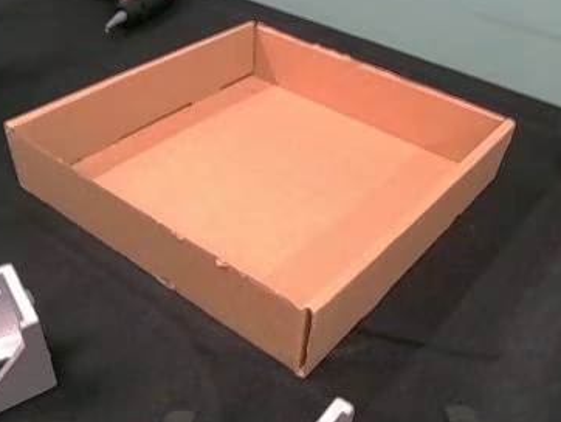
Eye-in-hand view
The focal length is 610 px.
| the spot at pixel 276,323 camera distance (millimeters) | 244 |
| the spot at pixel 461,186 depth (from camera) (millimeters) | 314 |
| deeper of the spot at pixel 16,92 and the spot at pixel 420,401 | spot at pixel 16,92 |
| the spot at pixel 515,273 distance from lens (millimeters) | 312 |
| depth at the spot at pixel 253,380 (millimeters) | 251 |
